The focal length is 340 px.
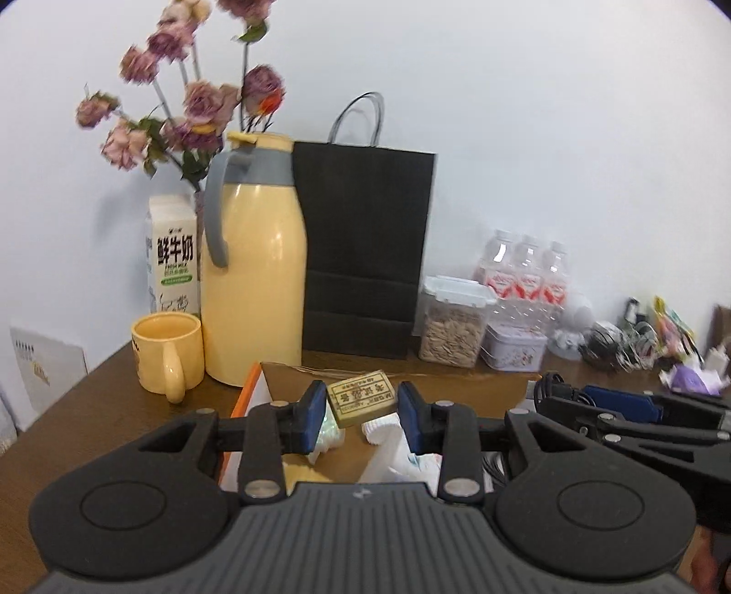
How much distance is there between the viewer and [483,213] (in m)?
0.60

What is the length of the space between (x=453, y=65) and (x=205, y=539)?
0.70m

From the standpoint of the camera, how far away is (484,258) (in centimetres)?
61.6

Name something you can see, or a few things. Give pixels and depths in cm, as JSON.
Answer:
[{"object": "black paper bag", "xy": [366, 247], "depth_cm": 50.7}, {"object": "orange-rimmed cardboard box", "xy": [249, 389], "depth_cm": 28.8}, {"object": "yellow thermos jug", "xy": [254, 274], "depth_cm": 37.3}, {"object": "yellow mug", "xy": [167, 352], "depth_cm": 33.0}, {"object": "brown table", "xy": [82, 411], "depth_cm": 28.6}, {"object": "small tan eraser", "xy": [362, 399], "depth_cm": 14.1}]

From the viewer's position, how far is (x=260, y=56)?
500mm

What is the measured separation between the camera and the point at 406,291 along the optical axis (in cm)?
52.1

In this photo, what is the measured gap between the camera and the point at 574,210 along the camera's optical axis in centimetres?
59.0

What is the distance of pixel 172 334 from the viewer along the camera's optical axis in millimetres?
411

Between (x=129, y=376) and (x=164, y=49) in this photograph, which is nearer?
(x=164, y=49)

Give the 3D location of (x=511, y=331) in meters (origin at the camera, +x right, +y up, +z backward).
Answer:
(0.253, -0.044, -0.548)

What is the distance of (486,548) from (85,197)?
900mm

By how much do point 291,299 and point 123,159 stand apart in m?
0.31

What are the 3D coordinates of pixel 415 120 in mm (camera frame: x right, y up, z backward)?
(93, 332, -546)

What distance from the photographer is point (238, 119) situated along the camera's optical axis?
43.5 cm

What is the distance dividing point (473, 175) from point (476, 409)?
0.42 m

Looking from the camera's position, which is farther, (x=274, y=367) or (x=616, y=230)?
(x=616, y=230)

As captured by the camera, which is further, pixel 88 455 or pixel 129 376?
pixel 129 376

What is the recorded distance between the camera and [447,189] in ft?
1.92
